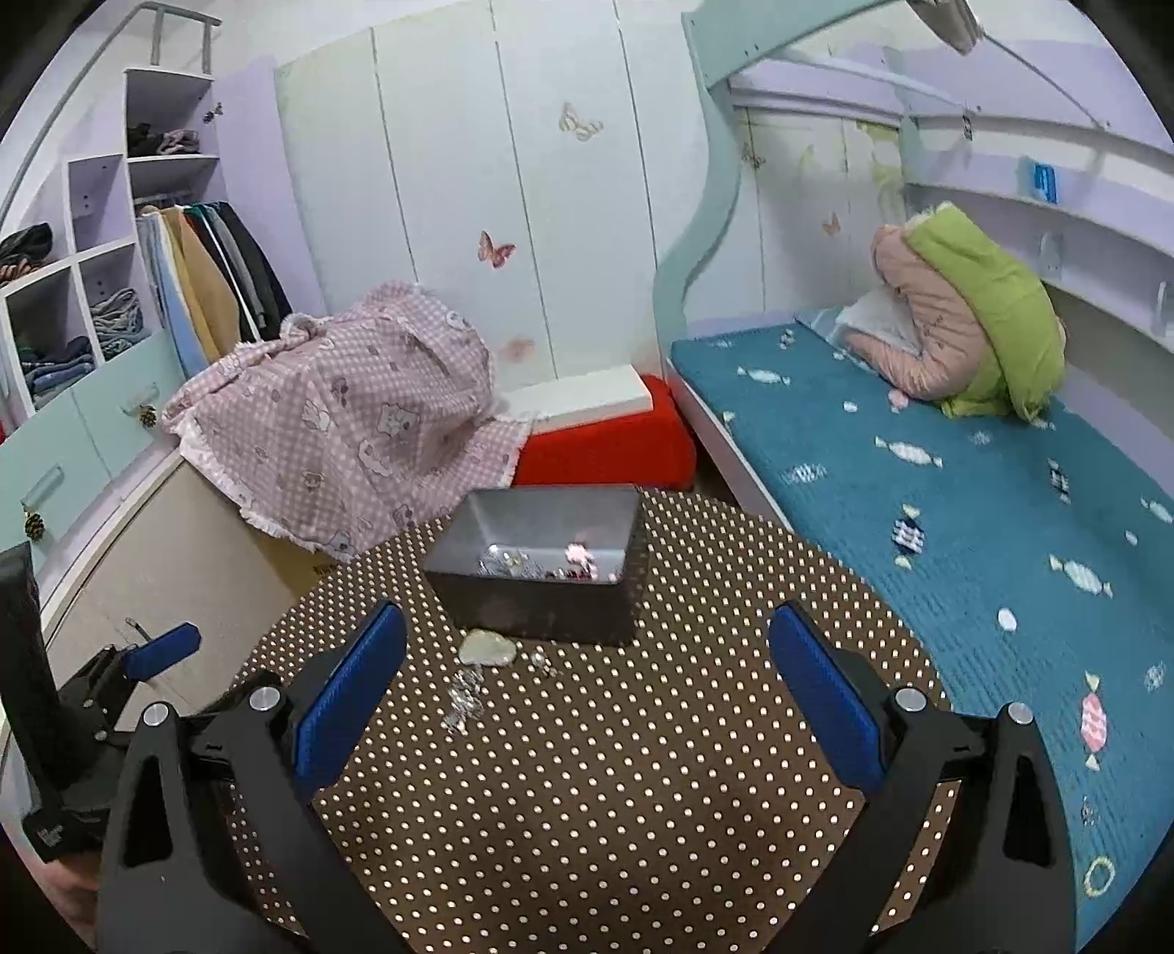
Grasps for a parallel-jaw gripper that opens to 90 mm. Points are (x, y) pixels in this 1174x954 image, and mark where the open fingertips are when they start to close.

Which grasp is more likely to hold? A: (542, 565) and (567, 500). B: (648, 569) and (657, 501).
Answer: A

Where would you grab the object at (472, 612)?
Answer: [[608, 554], [670, 543]]

